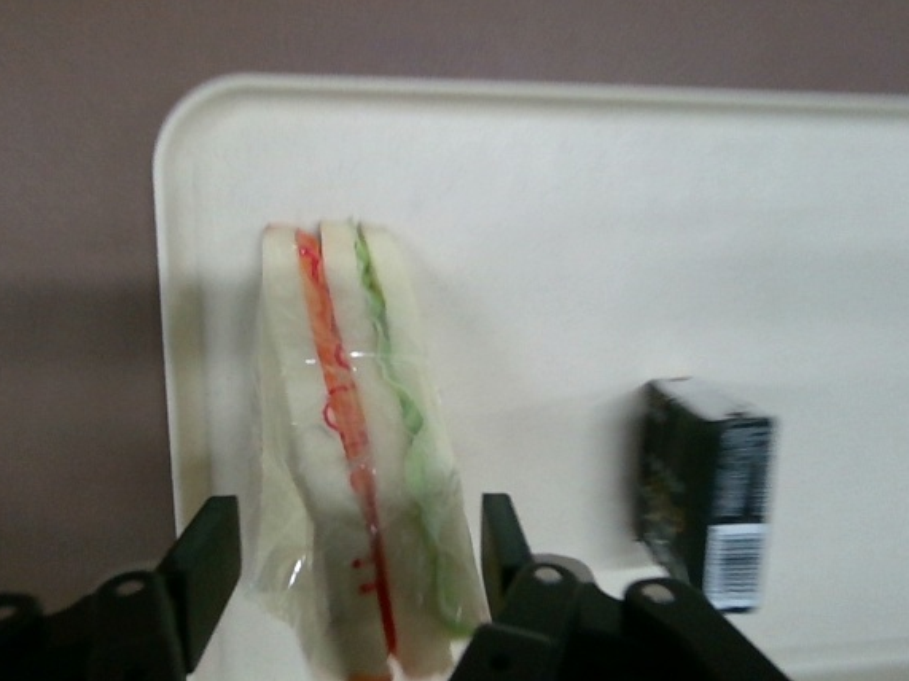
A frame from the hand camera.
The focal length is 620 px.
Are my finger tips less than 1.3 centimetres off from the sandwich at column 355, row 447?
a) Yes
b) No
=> b
